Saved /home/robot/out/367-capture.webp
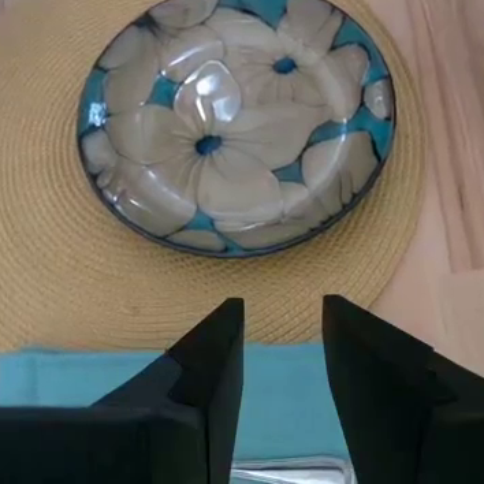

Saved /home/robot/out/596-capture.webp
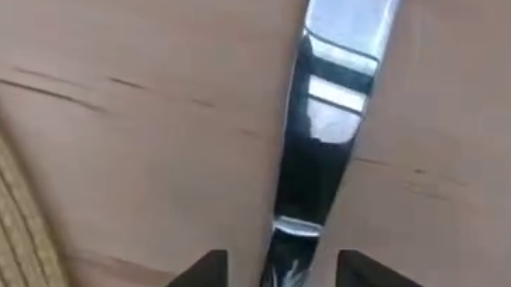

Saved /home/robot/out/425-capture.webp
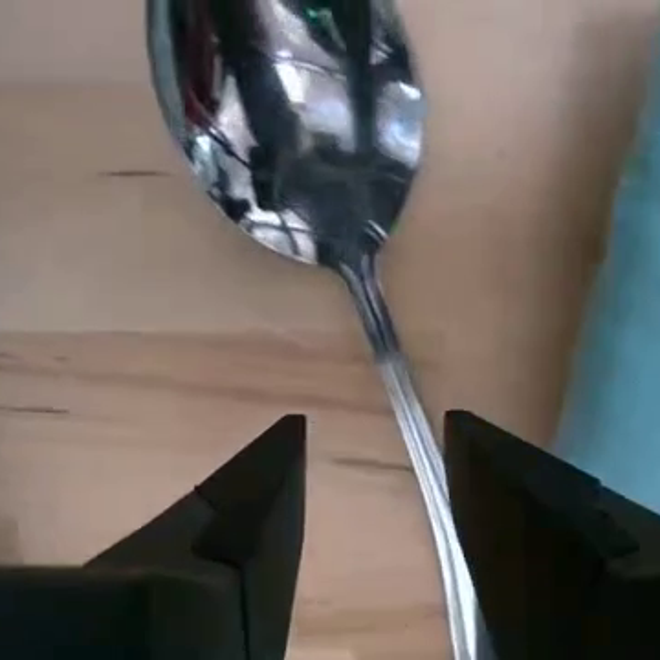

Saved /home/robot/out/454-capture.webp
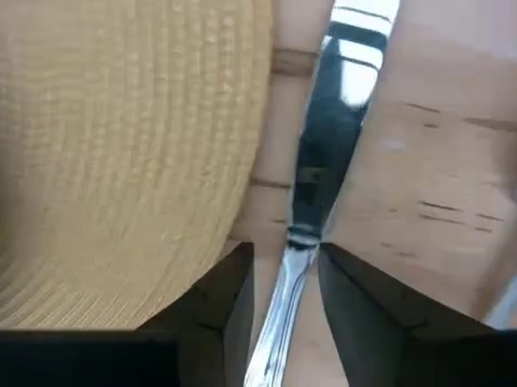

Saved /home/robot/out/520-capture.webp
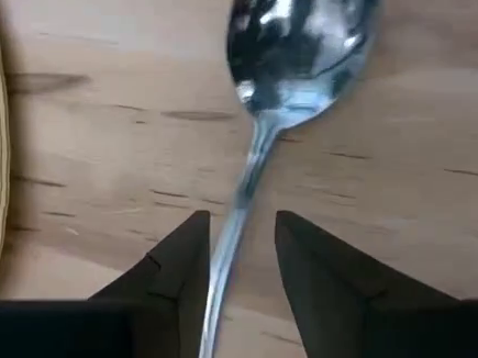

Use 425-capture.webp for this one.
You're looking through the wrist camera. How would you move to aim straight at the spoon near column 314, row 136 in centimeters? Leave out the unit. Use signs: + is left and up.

[1.2, 5.3]

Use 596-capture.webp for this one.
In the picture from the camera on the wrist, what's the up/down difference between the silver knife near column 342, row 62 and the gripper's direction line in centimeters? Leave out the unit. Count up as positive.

4.6

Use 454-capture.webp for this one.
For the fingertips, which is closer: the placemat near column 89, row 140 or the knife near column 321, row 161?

knife

